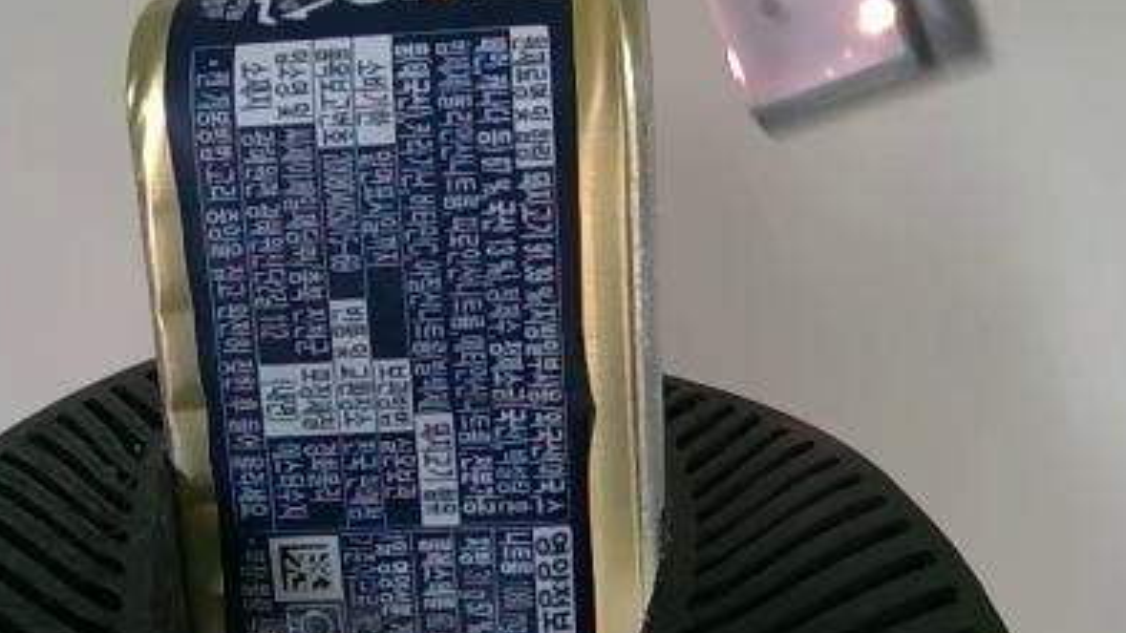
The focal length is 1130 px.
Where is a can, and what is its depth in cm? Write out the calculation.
Position in the image: (391, 170)
Edge pixels: (164, 405), (655, 364)
Apparent span = √((655 - 164)² + (405 - 364)²) = 493 px
Actual span ≈ 4.4 cm
Distance from the camera = focal length × actual span / apparent span = 1130 × 4.4 / 493 = 10.1 cm
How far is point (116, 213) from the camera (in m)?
0.227
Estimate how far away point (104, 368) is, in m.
0.228
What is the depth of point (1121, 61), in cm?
23.6
